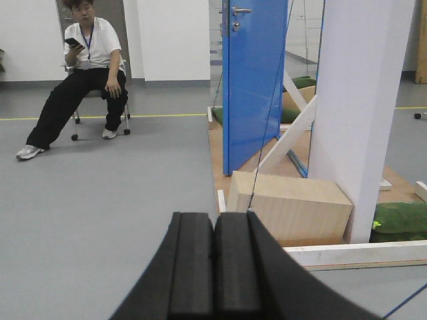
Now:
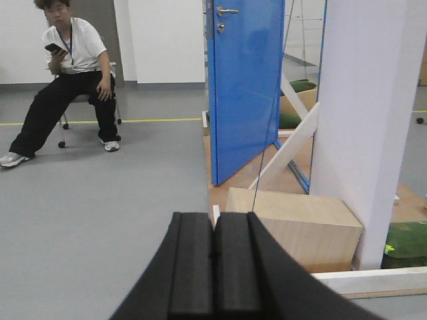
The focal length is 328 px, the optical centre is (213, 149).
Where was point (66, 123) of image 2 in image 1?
[78, 118]
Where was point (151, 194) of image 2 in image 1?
[161, 181]
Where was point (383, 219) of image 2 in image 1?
[371, 197]
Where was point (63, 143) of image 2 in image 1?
[75, 135]
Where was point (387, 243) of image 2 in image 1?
[374, 219]
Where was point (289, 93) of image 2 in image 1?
[291, 89]
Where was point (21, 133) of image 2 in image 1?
[37, 126]
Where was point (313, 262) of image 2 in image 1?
[308, 236]
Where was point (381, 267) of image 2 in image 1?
[369, 240]
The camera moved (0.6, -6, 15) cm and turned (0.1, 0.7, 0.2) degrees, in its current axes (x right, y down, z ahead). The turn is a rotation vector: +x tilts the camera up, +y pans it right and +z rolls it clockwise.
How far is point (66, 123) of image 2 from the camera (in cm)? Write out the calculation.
Match in image 1: (78, 118)
Lens distortion: small
With the camera's turn undone = (78, 118) rotated by (-0.1, -0.7, -0.2) degrees = (73, 119)
Shift in x = 73 − 66 = 7 px, too small to triangulate
Estimated depth ≈ 336.3 cm
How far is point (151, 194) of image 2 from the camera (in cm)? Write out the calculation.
Match in image 1: (161, 181)
Lens distortion: small
With the camera's turn undone = (161, 181) rotated by (-0.1, -0.7, -0.2) degrees = (157, 182)
Shift in y = 182 − 194 = -12 px
Pixels from centre = 182 − 149 = 33 px
Depth = (focal length × move down − pixels from centre × move ahead) / shift = (328 × (-6) − 33 × 15) / (-12) = (-1968 − 495) / (-12) = -2463 / (-12) = 205.2 cm
